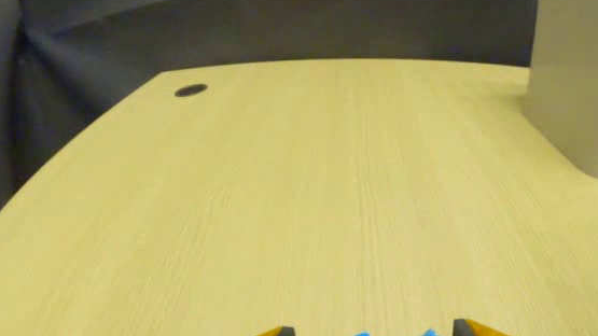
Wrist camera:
Query: Depth of point [386, 245] from the viewer? Use centimeters. Roughly is fine.
Result: 23
Query: The worktop located at [318, 195] is how far from the camera? Use centimeters. Roughly is fine.
Result: 29
Query: What's the range from the camera to point [533, 260]? Use centimeters. Roughly is fine.
Result: 19
Query: Tell me the distance between the camera and point [217, 246]. Use centimeters. Roughly is fine.
Result: 25
Query: Can you estimate how far point [357, 172] is from the worktop located at [318, 195]? Use centimeters. Roughly is fine.
Result: 5
Query: What's the depth of point [197, 95] in this frame? Use centimeters. Roughly is fine.
Result: 55
